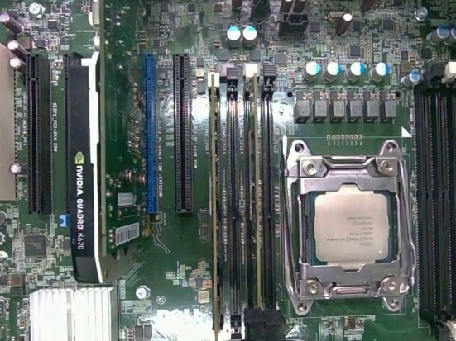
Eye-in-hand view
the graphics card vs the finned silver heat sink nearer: The graphics card
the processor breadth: 4.4 cm
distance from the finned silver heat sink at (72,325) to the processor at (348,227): 16.5 cm
